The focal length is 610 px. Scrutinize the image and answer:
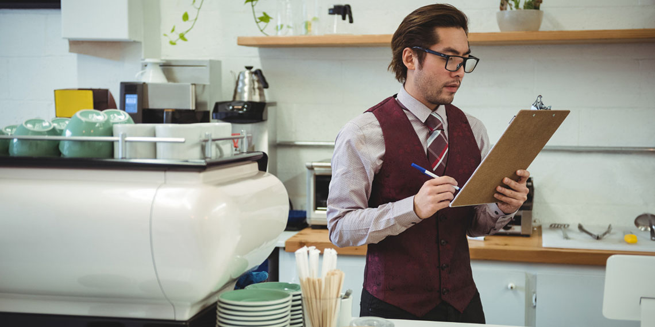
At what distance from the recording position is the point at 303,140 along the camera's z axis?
3.30 meters

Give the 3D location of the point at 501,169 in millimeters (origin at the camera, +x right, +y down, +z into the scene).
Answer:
(436, 15, 1524)

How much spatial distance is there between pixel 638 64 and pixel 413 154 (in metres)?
1.76

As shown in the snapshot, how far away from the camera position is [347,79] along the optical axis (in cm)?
321

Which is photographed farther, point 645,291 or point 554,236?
point 554,236

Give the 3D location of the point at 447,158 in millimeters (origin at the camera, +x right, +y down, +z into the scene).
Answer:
(348, -14, 1774)

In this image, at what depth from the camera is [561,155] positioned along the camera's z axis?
9.88 feet

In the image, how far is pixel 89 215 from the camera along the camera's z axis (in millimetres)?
1071

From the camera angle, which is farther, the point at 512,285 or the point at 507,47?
the point at 507,47

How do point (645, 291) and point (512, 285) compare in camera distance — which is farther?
point (512, 285)

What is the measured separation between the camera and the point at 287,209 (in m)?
1.42

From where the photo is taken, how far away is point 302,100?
3271mm

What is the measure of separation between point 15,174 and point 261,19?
7.21ft

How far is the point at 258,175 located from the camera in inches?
53.5

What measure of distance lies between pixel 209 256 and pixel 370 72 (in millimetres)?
2256

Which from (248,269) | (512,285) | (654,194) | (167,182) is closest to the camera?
(167,182)

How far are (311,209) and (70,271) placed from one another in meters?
1.84

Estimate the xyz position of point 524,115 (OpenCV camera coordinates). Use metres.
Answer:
(0.45, -0.11, 1.40)

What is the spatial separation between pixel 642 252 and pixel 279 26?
76.7 inches

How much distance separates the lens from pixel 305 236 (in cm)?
275

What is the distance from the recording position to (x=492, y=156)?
1.44 metres

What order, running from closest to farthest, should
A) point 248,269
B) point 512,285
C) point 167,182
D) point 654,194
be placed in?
point 167,182 < point 248,269 < point 512,285 < point 654,194

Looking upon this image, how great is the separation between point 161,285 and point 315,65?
7.54 feet
